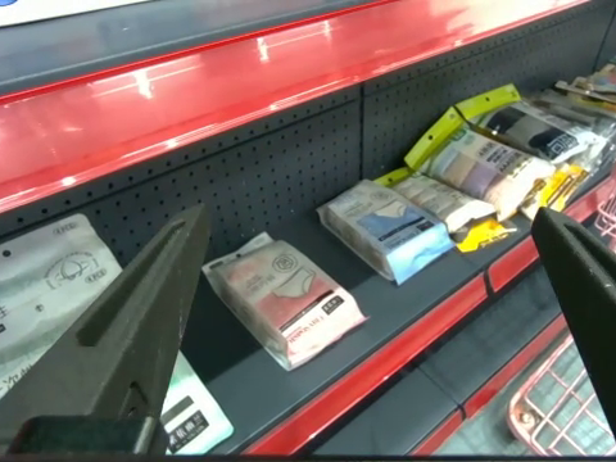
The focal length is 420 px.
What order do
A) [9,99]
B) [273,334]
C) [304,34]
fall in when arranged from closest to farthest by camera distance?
[9,99]
[304,34]
[273,334]

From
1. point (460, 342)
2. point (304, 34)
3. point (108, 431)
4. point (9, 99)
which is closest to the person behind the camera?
point (108, 431)

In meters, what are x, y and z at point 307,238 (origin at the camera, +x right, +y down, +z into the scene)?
(0.001, 0.012, 0.666)

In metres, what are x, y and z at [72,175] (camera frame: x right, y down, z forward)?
(-0.094, -0.022, 0.175)

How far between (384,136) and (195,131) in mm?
587

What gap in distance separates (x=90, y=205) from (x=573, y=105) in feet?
2.947

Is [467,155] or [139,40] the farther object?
[467,155]

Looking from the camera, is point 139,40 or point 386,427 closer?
point 139,40

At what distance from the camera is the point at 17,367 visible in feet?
1.343

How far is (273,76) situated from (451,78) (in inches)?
25.56

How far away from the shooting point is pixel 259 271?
57.0cm

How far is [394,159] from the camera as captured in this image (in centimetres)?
77.6

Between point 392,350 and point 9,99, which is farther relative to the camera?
point 392,350

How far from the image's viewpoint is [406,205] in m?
0.640

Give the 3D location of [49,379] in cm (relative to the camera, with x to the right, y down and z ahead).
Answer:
(-4.5, 2.6, 7.5)

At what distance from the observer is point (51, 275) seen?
19.53 inches

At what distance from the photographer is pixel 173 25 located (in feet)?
0.648

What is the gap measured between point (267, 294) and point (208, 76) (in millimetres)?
381

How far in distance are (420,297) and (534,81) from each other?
63.9cm

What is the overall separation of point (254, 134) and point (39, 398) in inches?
21.93

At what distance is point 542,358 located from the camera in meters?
0.910

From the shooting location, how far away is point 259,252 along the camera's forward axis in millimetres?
600

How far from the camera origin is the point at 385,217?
0.622 meters
